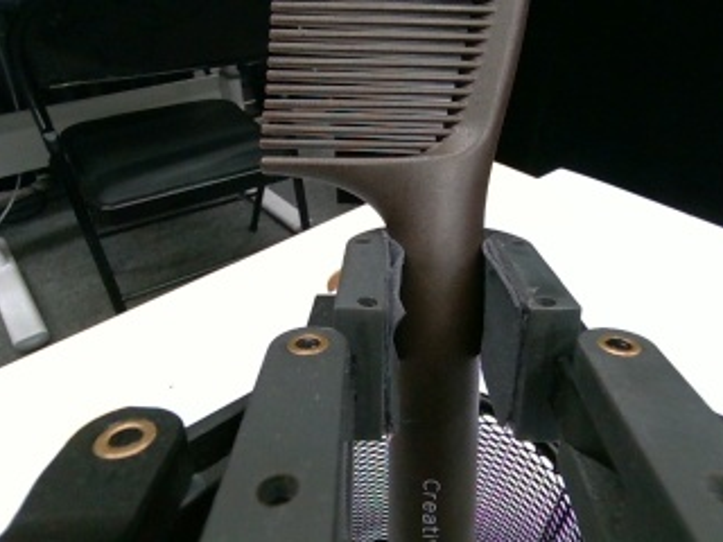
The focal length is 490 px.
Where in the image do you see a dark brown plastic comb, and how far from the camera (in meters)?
(437, 215), 0.097 meters

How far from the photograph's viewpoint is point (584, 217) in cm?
39.3

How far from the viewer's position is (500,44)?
9.6 cm

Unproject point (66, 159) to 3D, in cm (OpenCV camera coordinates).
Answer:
(-51.4, -19.6, 89.4)

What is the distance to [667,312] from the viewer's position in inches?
11.92

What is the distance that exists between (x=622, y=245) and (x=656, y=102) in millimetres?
779

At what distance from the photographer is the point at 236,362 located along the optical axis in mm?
290

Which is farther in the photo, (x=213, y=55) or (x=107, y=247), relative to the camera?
(x=107, y=247)

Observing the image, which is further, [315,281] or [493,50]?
[315,281]

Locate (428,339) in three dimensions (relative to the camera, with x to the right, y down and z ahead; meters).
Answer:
(0.014, 0.014, 0.100)

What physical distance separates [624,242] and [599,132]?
33.48 inches

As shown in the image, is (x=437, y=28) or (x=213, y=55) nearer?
(x=437, y=28)

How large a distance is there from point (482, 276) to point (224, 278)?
29.2 centimetres

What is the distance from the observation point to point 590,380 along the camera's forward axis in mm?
67

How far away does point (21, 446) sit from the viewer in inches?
10.16

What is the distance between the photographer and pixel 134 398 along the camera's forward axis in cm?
28.0

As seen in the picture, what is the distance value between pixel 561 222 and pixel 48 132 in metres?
0.838

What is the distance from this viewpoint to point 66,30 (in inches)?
28.75
